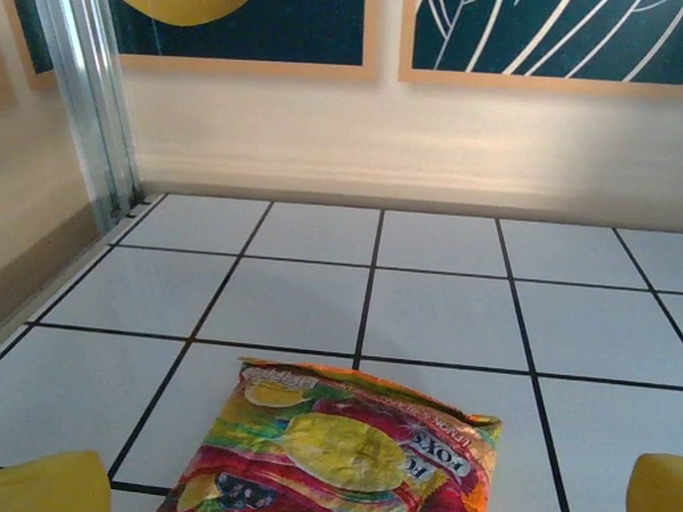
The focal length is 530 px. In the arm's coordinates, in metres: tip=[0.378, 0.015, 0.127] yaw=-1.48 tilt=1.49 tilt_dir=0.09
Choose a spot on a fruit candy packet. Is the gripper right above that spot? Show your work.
Fruit candy packet: at (336, 499)
Going straight down, the gripper lands: below the image
Error right in the image ≈ -0.007 m
Error up in the image ≈ 0.064 m
Image right, in the arm's axes = (cos(yaw), sin(yaw)) = (cos(-1.48), sin(-1.48)) = (0.091, -0.996)
Image up, in the arm's axes = (-sin(yaw), cos(yaw)) = (0.996, 0.091)
Move = error right × image right + error up × image up = -0.007 × (0.091, -0.996) + 0.064 × (0.996, 0.091) = (0.063, 0.013) m
Target = tip + move = (0.378, 0.015) + (0.063, 0.013) = (0.441, 0.028) m
Distance to move = √(0.063² + 0.013²) = 0.064 m
Lined up (within 0.02 m)? 0.064 ≥ 0.02, so no
